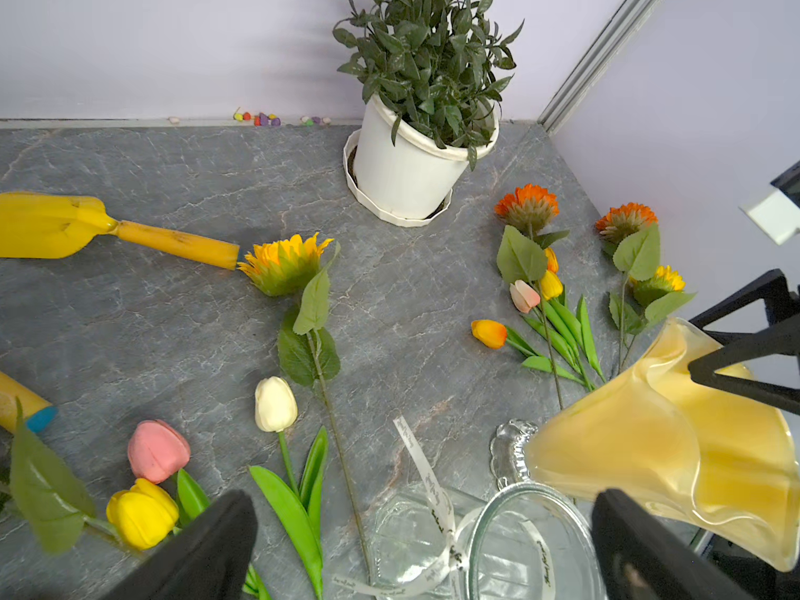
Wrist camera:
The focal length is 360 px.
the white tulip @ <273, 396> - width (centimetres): 3
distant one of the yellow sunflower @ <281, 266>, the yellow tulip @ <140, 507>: yellow sunflower
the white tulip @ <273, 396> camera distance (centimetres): 31
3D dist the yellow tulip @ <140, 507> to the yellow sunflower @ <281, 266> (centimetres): 20
